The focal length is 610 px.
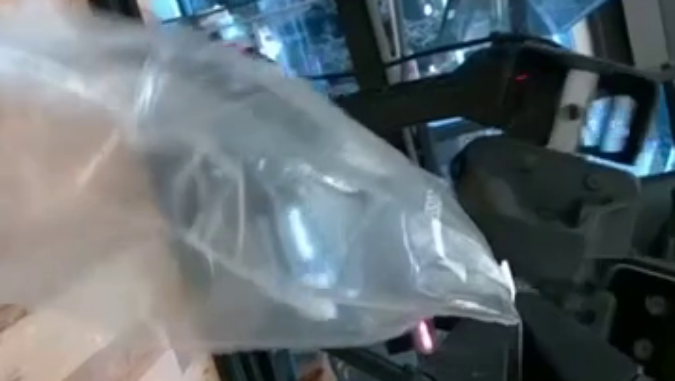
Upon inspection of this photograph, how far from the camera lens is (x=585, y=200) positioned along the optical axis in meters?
0.19

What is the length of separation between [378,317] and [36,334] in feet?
1.38

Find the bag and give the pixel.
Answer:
[208, 206]

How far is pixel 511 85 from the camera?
0.21 metres

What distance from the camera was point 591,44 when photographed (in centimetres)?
349.5

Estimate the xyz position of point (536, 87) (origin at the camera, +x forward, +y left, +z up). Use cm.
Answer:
(21.2, -7.1, 3.7)

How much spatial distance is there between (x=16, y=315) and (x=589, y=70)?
40.9 cm

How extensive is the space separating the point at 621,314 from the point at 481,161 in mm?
83

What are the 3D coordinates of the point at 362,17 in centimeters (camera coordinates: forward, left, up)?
(118.8, -5.3, 32.9)

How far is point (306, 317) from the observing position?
11.2 cm

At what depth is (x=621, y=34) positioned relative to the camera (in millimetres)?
3459

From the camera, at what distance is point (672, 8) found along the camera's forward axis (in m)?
3.43

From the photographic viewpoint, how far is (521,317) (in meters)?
0.09

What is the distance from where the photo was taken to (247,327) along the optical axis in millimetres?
114
